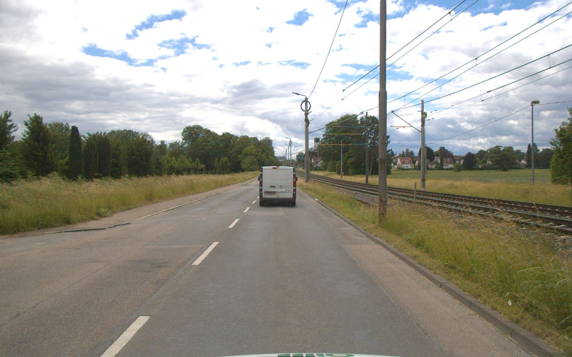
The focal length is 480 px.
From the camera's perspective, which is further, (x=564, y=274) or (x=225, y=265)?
(x=225, y=265)

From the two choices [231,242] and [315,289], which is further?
[231,242]

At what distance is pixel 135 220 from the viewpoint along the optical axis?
17.9m

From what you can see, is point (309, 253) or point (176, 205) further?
point (176, 205)

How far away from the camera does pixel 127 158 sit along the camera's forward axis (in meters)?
43.3

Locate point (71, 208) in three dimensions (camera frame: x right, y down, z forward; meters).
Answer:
(-7.63, 1.09, 16.70)

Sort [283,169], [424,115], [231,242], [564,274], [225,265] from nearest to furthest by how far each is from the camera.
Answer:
1. [564,274]
2. [225,265]
3. [231,242]
4. [283,169]
5. [424,115]

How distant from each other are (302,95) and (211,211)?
2754cm

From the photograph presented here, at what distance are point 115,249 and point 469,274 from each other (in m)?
7.36

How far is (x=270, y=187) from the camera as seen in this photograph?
75.8ft

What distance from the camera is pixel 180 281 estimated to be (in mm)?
7053

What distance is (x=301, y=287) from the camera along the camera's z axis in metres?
6.71

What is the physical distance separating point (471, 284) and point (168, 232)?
371 inches

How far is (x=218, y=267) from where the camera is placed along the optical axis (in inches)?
324

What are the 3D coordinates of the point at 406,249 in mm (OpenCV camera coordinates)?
(2287, 1391, 9520)

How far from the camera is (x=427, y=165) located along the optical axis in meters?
46.9

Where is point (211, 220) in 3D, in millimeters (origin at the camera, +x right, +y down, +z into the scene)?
(-2819, 1518, 17218)

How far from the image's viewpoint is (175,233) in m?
13.3

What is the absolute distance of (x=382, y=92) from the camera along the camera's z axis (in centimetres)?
1304

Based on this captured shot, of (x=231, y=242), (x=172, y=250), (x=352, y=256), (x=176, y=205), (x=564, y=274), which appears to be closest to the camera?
(x=564, y=274)

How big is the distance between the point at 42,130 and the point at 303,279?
93.8 feet

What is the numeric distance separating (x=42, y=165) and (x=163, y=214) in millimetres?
13831

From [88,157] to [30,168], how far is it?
8.30 m
